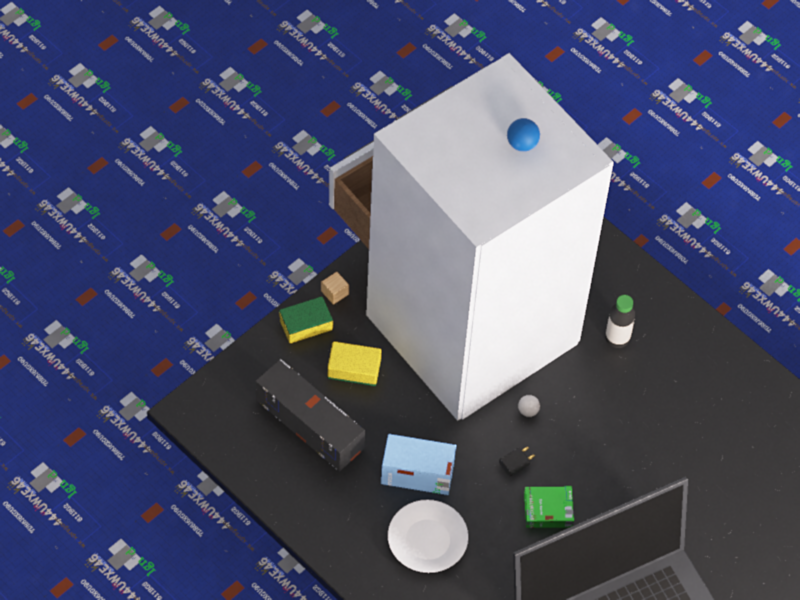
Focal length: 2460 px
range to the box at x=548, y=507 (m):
4.46
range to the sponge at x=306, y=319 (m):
4.64
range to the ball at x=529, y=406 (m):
4.56
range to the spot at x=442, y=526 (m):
4.46
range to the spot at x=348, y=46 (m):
5.88
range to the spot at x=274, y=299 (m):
5.51
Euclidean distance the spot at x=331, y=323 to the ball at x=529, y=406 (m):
0.41
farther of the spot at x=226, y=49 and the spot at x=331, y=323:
spot at x=226, y=49
